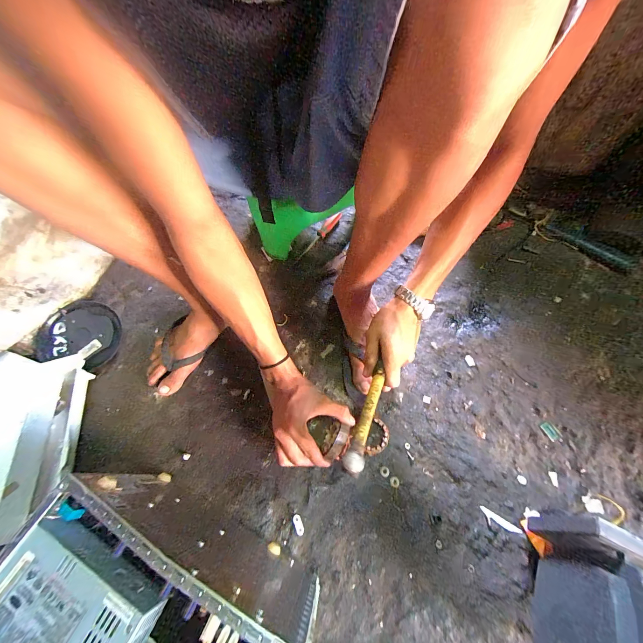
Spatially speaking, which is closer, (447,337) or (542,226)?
(447,337)

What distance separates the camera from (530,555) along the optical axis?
1.248 ft

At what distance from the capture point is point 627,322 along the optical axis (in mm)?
537

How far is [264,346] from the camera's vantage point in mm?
401

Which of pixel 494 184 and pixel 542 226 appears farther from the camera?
pixel 542 226

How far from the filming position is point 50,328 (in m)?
0.552

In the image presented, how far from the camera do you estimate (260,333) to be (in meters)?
0.397

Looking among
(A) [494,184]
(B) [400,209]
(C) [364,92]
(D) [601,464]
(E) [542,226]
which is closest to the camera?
(C) [364,92]

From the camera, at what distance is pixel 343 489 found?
0.429 meters

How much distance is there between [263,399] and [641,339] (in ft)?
2.348

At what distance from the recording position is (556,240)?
61.2cm

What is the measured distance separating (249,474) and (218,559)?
0.357 feet

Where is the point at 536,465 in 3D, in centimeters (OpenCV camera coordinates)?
(34.6, 23.2, 43.8)

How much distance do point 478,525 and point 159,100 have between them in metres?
0.630

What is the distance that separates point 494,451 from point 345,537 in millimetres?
274

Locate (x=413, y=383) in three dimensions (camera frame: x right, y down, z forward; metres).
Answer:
(0.168, 0.113, 0.500)

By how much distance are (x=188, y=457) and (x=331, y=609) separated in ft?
0.989

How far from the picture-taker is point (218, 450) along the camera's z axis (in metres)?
0.465

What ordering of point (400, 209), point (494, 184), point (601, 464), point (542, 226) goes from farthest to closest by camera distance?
point (542, 226)
point (601, 464)
point (494, 184)
point (400, 209)

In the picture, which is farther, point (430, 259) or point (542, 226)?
point (542, 226)

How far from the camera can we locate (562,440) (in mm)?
447

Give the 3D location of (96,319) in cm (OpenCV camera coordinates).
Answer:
(-47.6, -0.4, 57.8)

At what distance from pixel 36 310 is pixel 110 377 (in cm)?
20.0
